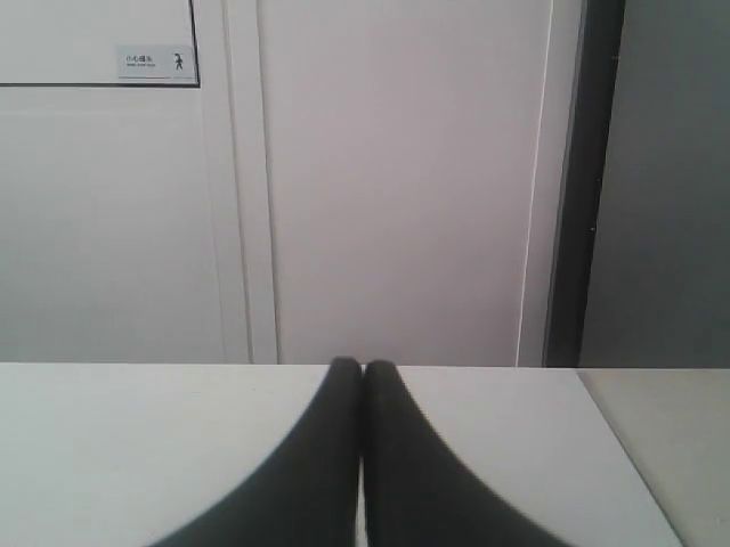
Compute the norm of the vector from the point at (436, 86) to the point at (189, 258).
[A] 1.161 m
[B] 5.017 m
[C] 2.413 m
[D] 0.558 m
D
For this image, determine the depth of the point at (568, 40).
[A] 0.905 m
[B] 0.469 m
A
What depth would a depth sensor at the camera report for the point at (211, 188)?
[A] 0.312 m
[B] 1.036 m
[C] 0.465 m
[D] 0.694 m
B
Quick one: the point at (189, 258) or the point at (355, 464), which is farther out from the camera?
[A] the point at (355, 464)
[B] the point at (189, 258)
B
